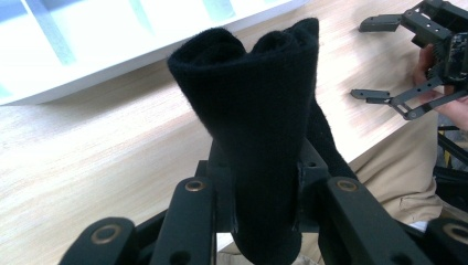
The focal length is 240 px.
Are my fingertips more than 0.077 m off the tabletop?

Yes

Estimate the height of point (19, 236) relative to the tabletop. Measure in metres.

Roughly 0.000 m

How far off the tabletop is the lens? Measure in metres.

Roughly 0.231 m

